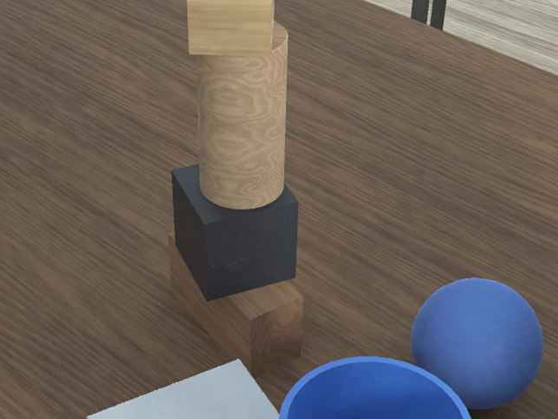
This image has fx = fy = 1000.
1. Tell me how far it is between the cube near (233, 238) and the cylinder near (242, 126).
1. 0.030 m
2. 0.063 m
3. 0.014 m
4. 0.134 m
2
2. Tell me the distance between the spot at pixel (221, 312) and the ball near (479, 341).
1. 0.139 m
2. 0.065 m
1
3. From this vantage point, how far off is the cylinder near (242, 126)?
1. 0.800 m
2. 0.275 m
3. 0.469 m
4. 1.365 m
3
